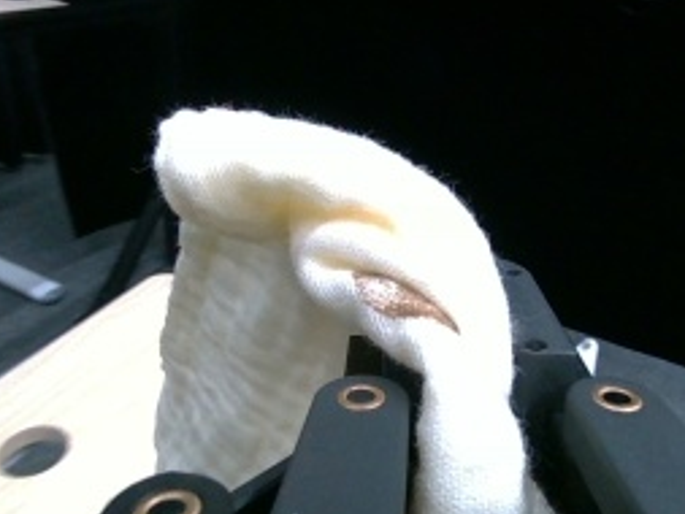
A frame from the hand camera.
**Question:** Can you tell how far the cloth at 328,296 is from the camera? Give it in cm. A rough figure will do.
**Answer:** Looks like 9 cm.

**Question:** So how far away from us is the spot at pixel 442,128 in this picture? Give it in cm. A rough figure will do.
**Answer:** It's about 117 cm away.

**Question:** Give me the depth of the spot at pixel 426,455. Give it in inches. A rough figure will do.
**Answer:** It's 3 in away.

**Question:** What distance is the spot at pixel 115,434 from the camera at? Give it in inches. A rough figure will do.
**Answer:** The camera is 20 in from the spot at pixel 115,434.

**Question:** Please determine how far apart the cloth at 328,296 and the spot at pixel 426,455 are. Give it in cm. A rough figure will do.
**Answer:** About 3 cm apart.

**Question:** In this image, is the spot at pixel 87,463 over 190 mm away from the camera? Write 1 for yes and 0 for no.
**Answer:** 1

